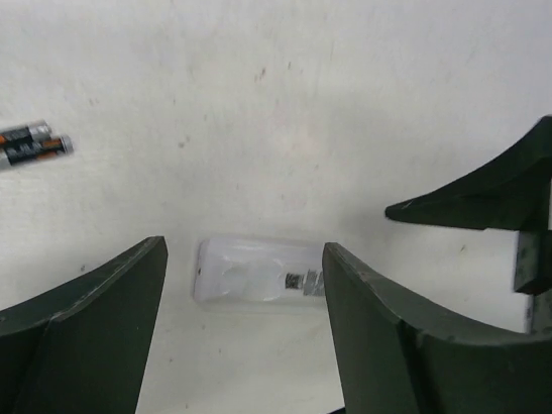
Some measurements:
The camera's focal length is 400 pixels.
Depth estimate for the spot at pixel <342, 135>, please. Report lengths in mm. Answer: It's about 325 mm away.
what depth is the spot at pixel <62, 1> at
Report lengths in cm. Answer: About 22.4 cm.
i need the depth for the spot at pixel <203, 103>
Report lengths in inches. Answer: The spot at pixel <203, 103> sits about 10.5 in away.
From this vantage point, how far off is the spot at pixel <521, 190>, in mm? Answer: I'd estimate 198 mm.
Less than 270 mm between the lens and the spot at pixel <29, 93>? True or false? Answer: True
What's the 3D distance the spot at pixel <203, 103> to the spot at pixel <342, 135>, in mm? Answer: About 119 mm apart.
